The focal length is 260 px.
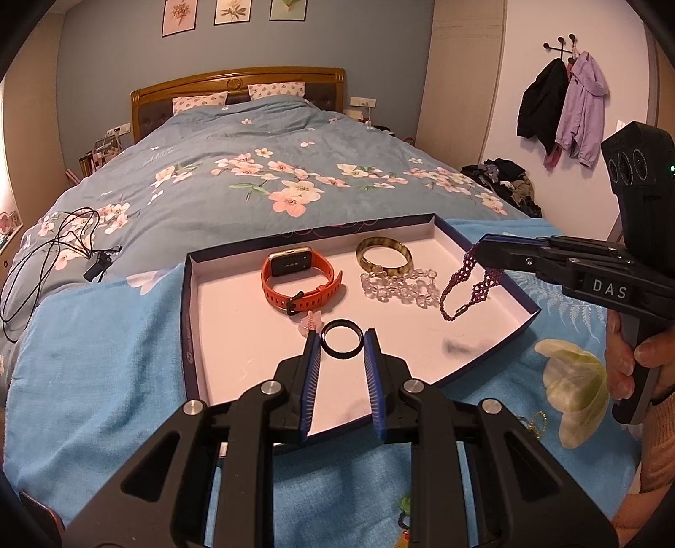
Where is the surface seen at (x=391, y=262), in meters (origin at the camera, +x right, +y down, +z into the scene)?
(0.055, -0.010, 0.280)

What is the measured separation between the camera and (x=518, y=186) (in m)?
1.313

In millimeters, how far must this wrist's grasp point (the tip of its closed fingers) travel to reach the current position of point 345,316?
87

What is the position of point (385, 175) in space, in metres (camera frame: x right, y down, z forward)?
(0.143, -0.306, 0.787)

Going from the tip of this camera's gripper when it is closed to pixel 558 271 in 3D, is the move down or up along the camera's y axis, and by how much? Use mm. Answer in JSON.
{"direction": "up", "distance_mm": 35}

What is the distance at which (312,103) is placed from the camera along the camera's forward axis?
175.9 cm

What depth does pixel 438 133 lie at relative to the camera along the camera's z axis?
2076 mm

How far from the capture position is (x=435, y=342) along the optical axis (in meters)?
0.204

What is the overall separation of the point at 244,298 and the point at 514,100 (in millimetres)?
2051

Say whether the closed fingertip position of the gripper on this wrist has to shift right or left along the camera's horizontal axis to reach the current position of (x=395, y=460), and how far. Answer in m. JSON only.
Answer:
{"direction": "right", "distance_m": 0.035}

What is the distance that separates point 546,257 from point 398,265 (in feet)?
0.564

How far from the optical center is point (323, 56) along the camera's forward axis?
161.7 cm

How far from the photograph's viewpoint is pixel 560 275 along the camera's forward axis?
0.336ft

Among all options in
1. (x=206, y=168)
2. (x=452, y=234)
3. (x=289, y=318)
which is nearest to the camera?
(x=289, y=318)

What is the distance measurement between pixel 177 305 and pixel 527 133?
6.199ft

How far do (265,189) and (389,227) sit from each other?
30.9cm

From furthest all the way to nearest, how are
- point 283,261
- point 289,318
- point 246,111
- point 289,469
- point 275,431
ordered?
point 246,111 → point 283,261 → point 289,318 → point 289,469 → point 275,431

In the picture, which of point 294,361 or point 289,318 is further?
point 289,318

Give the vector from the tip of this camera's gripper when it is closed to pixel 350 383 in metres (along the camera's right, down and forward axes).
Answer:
(0.007, 0.044, 0.041)

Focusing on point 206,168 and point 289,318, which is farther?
point 206,168

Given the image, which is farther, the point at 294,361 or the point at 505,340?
the point at 505,340

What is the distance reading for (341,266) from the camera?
266 millimetres

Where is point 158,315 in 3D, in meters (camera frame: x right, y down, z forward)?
(-0.160, 0.039, 0.185)

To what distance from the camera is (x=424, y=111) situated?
2.146 meters

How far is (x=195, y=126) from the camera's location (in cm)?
121.1

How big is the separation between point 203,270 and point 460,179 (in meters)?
0.921

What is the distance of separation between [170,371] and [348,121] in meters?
1.737
